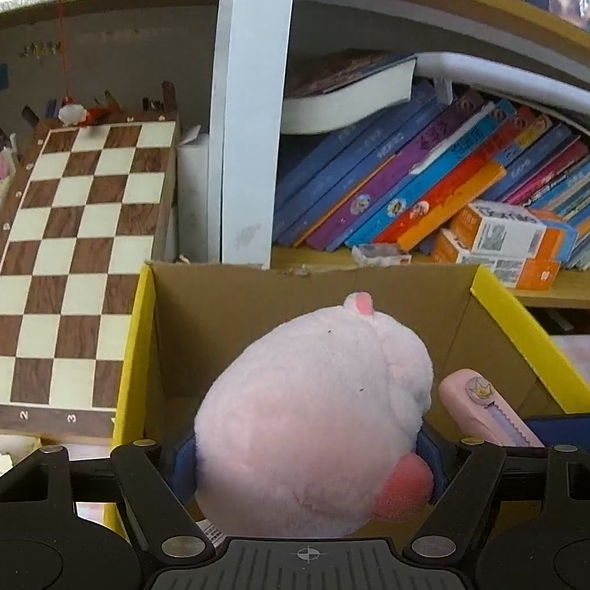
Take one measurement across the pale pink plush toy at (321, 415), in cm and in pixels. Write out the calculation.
True span ≈ 6.9 cm
Edge pixels: (196, 415), (424, 415)
Span in the image = 424 − 196 = 228 px
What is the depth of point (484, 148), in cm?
39.6
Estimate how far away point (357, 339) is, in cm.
13.8
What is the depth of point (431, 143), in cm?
38.5
